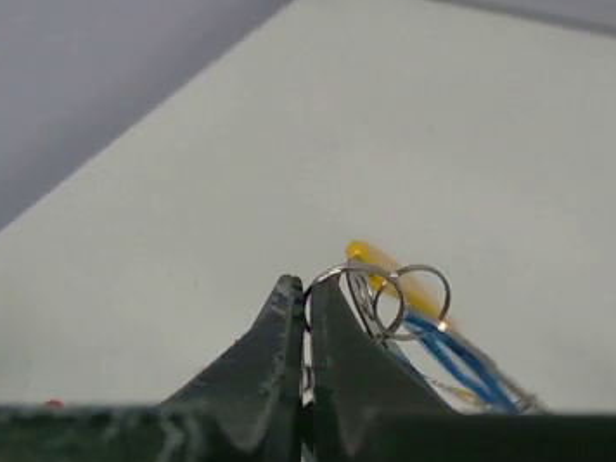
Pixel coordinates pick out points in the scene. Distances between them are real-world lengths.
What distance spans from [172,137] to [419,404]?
718 millimetres

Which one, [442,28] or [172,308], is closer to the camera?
[172,308]

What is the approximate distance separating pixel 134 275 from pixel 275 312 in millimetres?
532

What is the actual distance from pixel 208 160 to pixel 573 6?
1.327 ft

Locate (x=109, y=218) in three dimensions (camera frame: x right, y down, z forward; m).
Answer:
(-0.205, -0.013, 0.701)

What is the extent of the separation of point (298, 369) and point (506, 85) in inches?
22.95

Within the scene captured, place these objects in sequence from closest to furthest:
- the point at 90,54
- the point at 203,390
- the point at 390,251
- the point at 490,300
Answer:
the point at 203,390 → the point at 490,300 → the point at 390,251 → the point at 90,54

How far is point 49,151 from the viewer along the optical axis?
0.823m

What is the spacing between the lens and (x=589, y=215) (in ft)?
1.624

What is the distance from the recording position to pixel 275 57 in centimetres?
80.4

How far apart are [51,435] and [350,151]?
61.5cm

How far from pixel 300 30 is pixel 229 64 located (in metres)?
0.098

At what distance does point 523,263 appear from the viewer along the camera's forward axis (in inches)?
19.18

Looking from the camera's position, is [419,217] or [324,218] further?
[324,218]

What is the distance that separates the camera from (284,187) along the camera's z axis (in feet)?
2.094

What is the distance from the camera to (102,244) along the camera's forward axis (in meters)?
0.676

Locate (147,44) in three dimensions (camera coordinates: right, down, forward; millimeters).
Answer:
(-203, -237, 848)

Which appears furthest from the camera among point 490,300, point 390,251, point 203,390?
point 390,251

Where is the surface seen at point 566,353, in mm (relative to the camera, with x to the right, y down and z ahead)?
(166, 79, 430)

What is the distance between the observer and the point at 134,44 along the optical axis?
0.836 m

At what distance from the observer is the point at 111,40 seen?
816 millimetres

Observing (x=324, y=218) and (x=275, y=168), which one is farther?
(x=275, y=168)

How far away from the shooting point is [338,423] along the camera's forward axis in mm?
72
